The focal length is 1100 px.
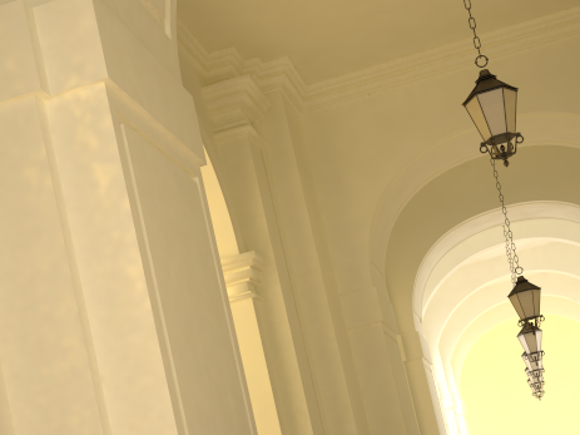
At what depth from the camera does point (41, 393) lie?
191 inches

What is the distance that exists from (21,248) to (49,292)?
9.5 inches

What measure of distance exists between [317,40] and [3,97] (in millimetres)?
7892

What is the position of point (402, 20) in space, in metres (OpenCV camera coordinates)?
(1.27, -2.15, 12.72)

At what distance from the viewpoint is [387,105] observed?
45.4 ft

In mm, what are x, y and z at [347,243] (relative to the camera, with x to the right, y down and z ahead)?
(707, 329, 13580)

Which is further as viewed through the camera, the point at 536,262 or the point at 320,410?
the point at 536,262

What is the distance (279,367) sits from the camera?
38.1 ft

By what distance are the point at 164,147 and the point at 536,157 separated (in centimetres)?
1280

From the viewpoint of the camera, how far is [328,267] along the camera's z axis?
43.3ft

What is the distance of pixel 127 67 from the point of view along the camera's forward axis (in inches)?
217

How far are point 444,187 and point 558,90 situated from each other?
484 centimetres

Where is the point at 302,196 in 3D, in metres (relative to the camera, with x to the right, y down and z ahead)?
(0.15, -0.23, 12.79)

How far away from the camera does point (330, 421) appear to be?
12.1 metres

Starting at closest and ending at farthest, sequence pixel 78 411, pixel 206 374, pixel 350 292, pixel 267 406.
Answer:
pixel 78 411
pixel 206 374
pixel 267 406
pixel 350 292

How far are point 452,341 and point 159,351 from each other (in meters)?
26.1

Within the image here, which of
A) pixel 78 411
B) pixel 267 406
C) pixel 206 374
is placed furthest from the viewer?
pixel 267 406

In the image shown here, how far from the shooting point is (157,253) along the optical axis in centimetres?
523

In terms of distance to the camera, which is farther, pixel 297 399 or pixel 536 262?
pixel 536 262

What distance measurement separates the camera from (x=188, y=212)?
599 cm

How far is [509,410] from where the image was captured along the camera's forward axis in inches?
1514

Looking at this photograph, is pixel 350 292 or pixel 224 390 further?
pixel 350 292

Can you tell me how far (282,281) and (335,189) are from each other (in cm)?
214
